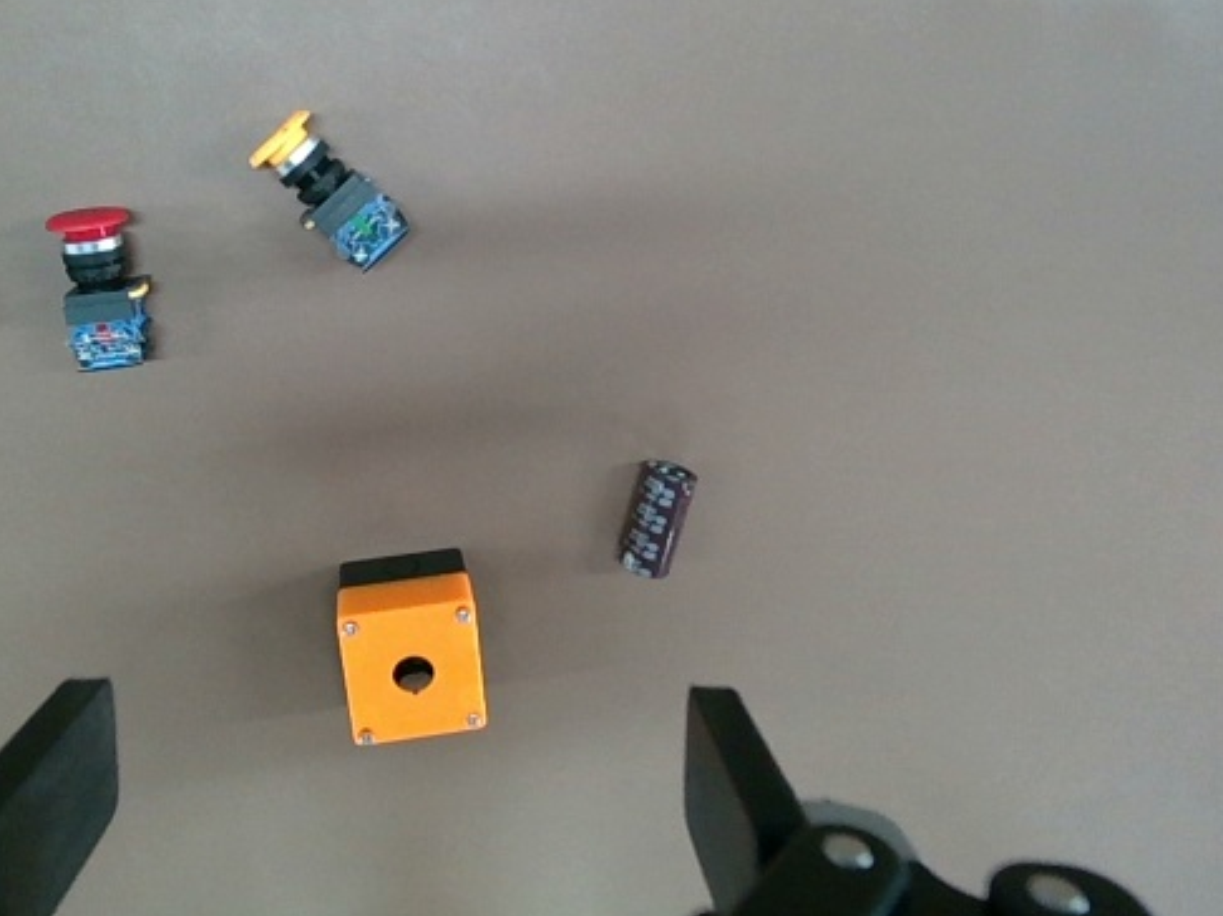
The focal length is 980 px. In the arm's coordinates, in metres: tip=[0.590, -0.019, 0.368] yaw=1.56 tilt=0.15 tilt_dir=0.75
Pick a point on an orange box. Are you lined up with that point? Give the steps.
Orange box: pixel (408, 647)
Where the gripper would land: (376, 316)
Offset right in the image ≈ 0.011 m
Offset up in the image ≈ -0.167 m
Image right, in the arm's axes = (cos(yaw), sin(yaw)) = (cos(1.56), sin(1.56)) = (0.011, 1.000)
Image up, in the arm's axes = (-sin(yaw), cos(yaw)) = (-1.000, 0.011)
Move = offset right * image right + offset up * image up = 0.011 * (0.011, 1.000) + (-0.167) * (-1.000, 0.011) = (0.167, 0.009) m
New position = tip + move = (0.590, -0.019) + (0.167, 0.009) = (0.757, -0.010) m
Distance to move = sqrt(0.167^2 + 0.009^2) = 0.167 m
Lined up (within 0.02 m)? 0.167 >= 0.02, so no
